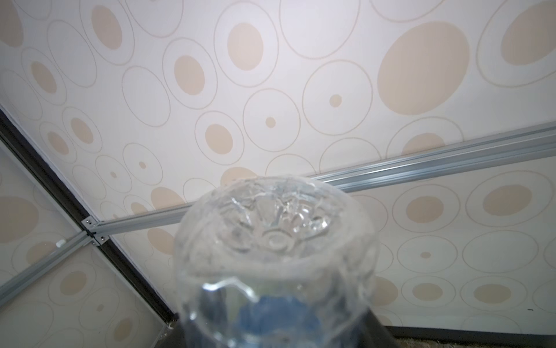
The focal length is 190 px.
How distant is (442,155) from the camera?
0.28m

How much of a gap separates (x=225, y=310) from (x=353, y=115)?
0.31m

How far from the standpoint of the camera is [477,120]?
27.2cm

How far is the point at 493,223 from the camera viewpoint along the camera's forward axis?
1.098 feet

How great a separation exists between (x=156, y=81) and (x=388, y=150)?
0.42 metres

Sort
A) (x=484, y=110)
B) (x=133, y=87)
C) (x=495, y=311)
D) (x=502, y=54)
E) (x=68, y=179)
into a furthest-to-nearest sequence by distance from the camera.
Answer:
(x=68, y=179), (x=495, y=311), (x=133, y=87), (x=484, y=110), (x=502, y=54)

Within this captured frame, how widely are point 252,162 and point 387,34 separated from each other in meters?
0.28

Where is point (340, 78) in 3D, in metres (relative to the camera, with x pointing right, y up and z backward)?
(0.093, 0.130, -0.287)

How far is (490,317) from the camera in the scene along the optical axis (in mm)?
424

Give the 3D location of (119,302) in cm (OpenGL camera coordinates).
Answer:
(-53.3, -41.0, -65.4)

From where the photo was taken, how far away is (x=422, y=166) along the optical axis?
286 mm

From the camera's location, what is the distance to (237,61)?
0.31 metres

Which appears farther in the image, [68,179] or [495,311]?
[68,179]

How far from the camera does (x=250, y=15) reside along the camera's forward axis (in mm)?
276

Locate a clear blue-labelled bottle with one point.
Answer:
(276, 241)

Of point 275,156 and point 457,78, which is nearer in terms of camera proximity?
point 457,78

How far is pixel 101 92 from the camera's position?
0.39 m

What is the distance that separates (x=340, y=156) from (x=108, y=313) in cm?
83.9
